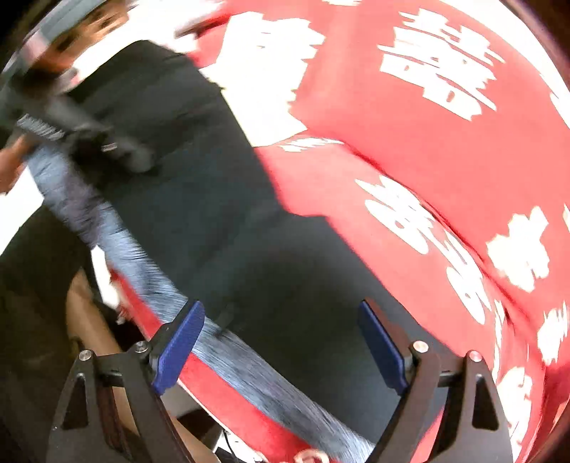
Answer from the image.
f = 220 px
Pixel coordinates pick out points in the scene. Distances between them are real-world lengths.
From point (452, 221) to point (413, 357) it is 45 centimeters.
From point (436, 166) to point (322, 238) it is 31 centimeters.
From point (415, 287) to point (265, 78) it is 62 centimeters.
